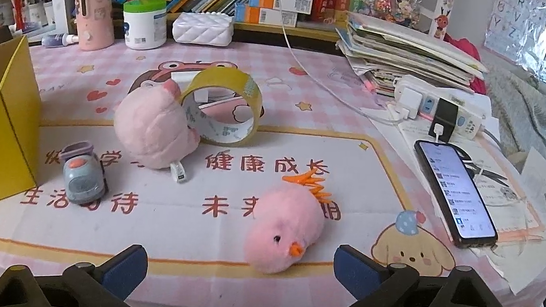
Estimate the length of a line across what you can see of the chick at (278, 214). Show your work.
True size ≈ 5.6 cm
Edge pixels: (259, 198), (312, 244)
Size in pixels = √((312 - 259)² + (244 - 198)²) = 70 px
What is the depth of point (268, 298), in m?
0.217
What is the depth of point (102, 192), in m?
0.267
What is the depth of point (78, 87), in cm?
43.4
